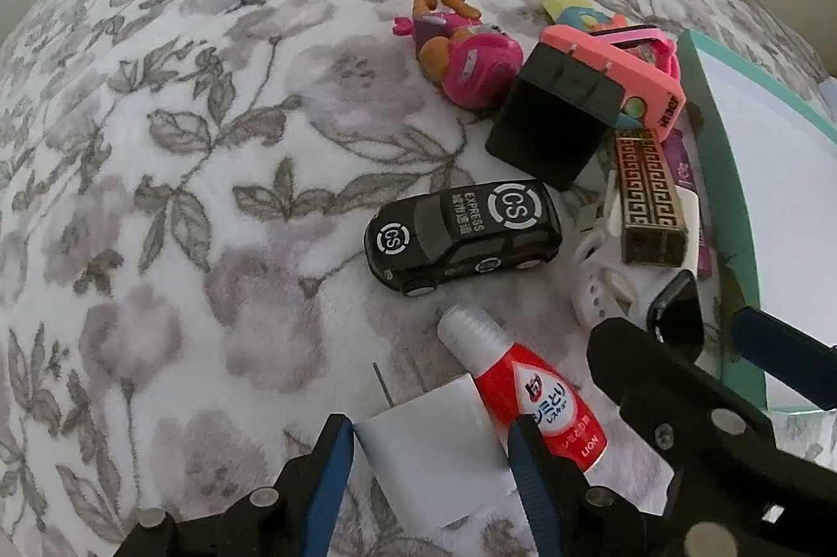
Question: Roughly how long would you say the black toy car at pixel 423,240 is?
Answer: 0.070 metres

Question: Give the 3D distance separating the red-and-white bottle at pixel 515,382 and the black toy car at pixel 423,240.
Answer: 0.058 metres

